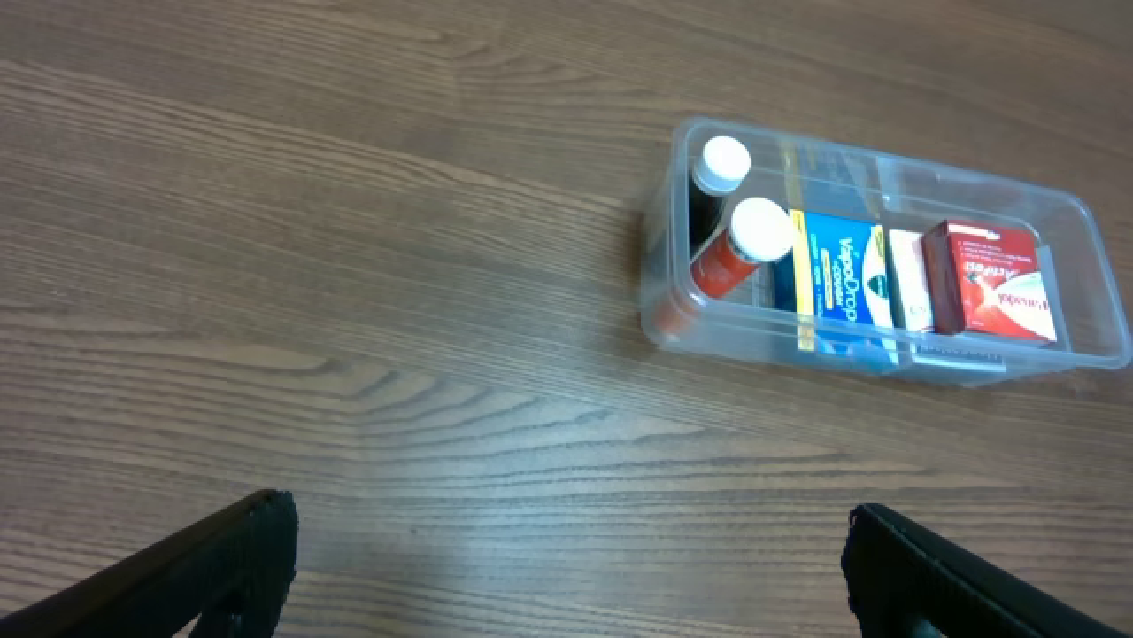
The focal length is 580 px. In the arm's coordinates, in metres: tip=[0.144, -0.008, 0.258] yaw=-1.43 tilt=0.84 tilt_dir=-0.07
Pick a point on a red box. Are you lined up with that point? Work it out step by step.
Red box: at (981, 259)
Going straight down, the gripper lands at: (461, 532)
Offset right in the image: about 0.346 m
Offset up in the image: about 0.184 m
Image right, in the arm's axes = (cos(yaw), sin(yaw)) = (cos(-1.43), sin(-1.43)) = (0.140, -0.990)
Image up, in the arm's axes = (-sin(yaw), cos(yaw)) = (0.990, 0.140)
Move = offset right * image right + offset up * image up = 0.346 * (0.140, -0.990) + 0.184 * (0.990, 0.140) = (0.231, -0.317) m
New position = tip + move = (0.144, -0.008) + (0.231, -0.317) = (0.375, -0.325) m
Distance to move = sqrt(0.231^2 + (-0.317)^2) = 0.392 m
Lined up (within 0.02 m)? 0.392 >= 0.02, so no
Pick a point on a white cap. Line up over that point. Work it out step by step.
White cap: at (721, 167)
Going straight down, the gripper lands at: (461, 532)
Offset right in the image: about 0.125 m
Offset up in the image: about 0.197 m
Image right, in the arm's axes = (cos(yaw), sin(yaw)) = (cos(-1.43), sin(-1.43)) = (0.140, -0.990)
Image up, in the arm's axes = (-sin(yaw), cos(yaw)) = (0.990, 0.140)
Move = offset right * image right + offset up * image up = 0.125 * (0.140, -0.990) + 0.197 * (0.990, 0.140) = (0.213, -0.096) m
New position = tip + move = (0.144, -0.008) + (0.213, -0.096) = (0.357, -0.104) m
Distance to move = sqrt(0.213^2 + (-0.096)^2) = 0.234 m
Lined up to begin with (within 0.02 m)? 0.234 >= 0.02, so no
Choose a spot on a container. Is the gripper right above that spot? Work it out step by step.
Container: at (827, 178)
Going straight down, the gripper lands at: (461, 532)
Offset right in the image: about 0.230 m
Offset up in the image: about 0.233 m
Image right, in the arm's axes = (cos(yaw), sin(yaw)) = (cos(-1.43), sin(-1.43)) = (0.140, -0.990)
Image up, in the arm's axes = (-sin(yaw), cos(yaw)) = (0.990, 0.140)
Move = offset right * image right + offset up * image up = 0.230 * (0.140, -0.990) + 0.233 * (0.990, 0.140) = (0.263, -0.195) m
New position = tip + move = (0.144, -0.008) + (0.263, -0.195) = (0.407, -0.203) m
Distance to move = sqrt(0.263^2 + (-0.195)^2) = 0.327 m
Lined up (within 0.02 m)? 0.327 >= 0.02, so no
